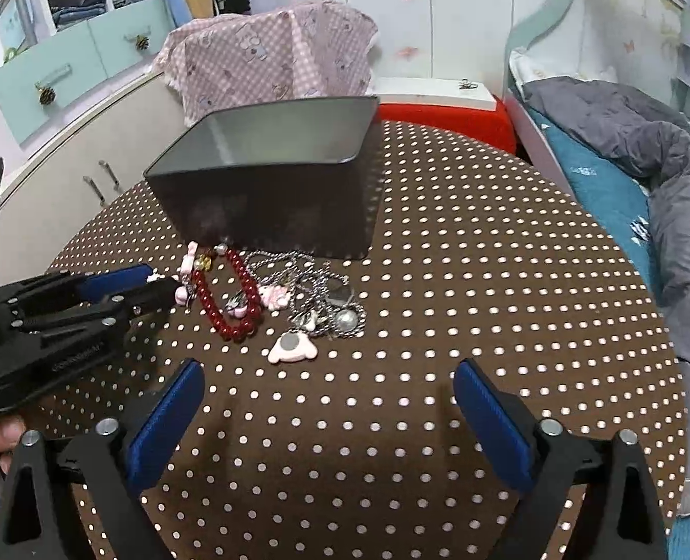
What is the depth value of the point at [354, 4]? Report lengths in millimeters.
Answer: Roughly 1056 millimeters.
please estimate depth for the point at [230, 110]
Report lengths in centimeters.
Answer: It's roughly 21.2 centimeters from the lens.
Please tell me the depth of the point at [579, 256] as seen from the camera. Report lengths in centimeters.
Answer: 17.1 centimeters from the camera.
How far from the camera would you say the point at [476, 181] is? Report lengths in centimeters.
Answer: Depth: 22.3 centimeters.
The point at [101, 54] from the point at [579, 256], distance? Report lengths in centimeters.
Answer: Close to 116.3 centimeters.
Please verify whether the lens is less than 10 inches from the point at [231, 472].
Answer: yes
